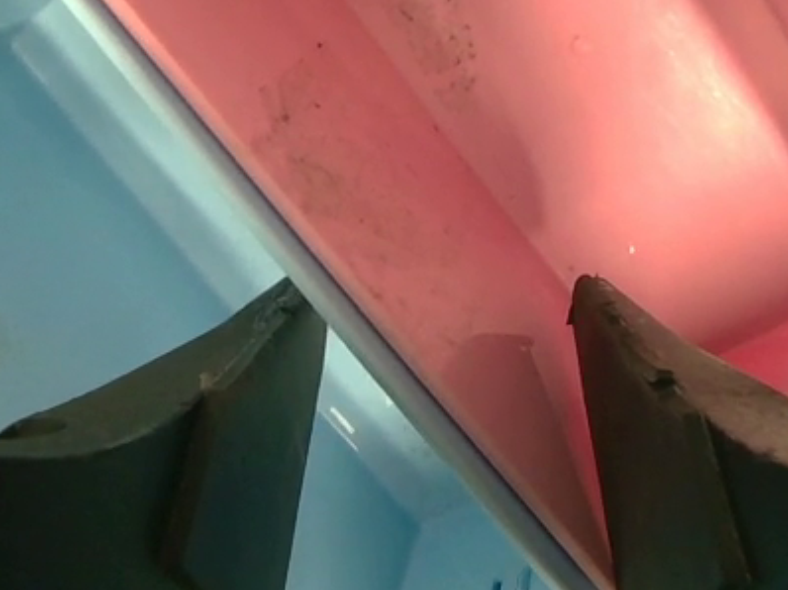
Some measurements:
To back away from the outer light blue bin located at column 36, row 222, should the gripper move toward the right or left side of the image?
right
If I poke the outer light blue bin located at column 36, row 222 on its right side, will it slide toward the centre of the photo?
no
